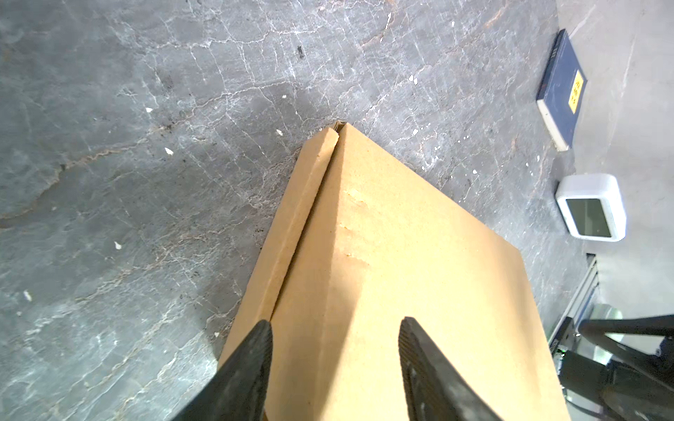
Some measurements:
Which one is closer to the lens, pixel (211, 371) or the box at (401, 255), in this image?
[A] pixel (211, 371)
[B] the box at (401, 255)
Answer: B
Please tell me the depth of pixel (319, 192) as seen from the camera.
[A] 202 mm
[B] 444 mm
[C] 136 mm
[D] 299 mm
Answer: C
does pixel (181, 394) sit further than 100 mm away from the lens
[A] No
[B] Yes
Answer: B
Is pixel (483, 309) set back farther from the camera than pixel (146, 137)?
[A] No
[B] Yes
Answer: B
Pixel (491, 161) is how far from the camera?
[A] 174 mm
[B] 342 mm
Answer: B
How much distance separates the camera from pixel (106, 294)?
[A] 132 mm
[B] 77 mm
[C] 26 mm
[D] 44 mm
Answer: A
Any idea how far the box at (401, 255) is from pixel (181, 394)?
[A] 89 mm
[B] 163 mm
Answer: B
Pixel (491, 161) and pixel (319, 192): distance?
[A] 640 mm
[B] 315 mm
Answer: B
